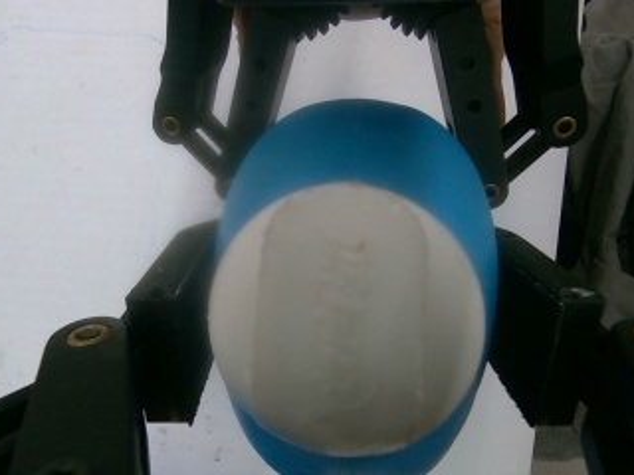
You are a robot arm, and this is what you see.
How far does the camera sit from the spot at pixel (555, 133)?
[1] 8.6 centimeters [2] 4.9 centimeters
[1] 8.6 centimeters
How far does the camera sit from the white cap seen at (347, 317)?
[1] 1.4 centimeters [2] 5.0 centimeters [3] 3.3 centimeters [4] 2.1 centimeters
[2] 5.0 centimeters
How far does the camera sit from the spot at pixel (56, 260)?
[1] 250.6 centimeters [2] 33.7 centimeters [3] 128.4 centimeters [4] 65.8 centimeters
[2] 33.7 centimeters
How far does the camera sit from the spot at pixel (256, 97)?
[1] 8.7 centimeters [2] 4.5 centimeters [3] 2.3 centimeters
[1] 8.7 centimeters
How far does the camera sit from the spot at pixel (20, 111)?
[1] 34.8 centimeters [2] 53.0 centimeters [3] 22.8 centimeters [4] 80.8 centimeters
[1] 34.8 centimeters
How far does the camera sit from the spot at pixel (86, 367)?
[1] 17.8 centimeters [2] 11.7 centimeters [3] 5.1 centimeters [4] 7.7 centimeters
[4] 7.7 centimeters
